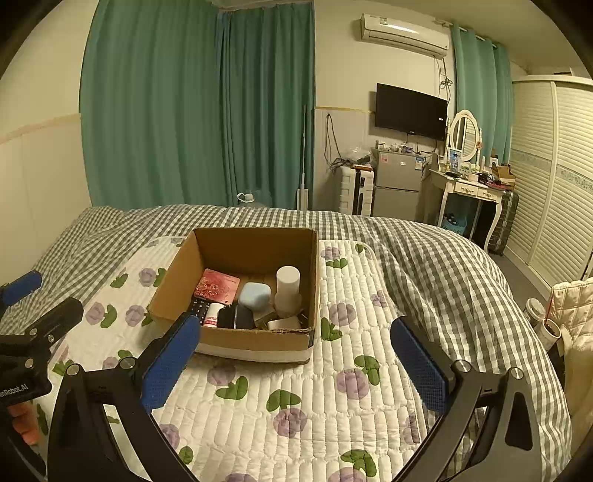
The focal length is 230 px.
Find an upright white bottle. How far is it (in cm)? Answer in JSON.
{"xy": [287, 289], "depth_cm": 31.4}
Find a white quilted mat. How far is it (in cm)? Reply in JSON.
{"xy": [296, 400], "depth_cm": 25.3}
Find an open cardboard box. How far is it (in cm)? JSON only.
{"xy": [256, 339], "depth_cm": 24.7}
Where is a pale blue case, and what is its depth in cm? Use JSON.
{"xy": [254, 295], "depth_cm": 34.8}
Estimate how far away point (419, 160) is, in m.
1.580
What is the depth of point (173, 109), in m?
1.202
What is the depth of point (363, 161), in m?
1.678
